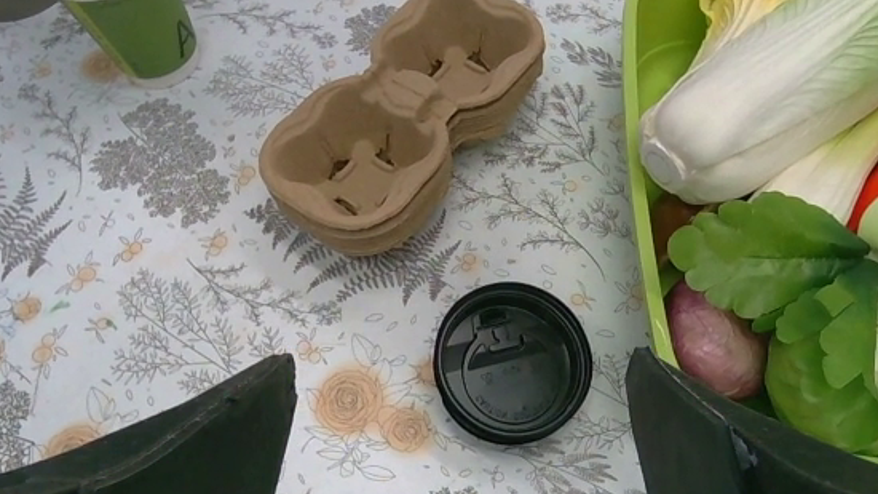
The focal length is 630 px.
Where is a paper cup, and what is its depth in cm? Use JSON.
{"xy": [131, 8], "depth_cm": 43.7}
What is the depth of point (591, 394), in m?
0.39
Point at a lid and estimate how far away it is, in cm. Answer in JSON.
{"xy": [514, 362], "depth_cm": 37.2}
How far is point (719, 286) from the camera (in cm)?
29.8
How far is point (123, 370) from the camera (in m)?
0.41
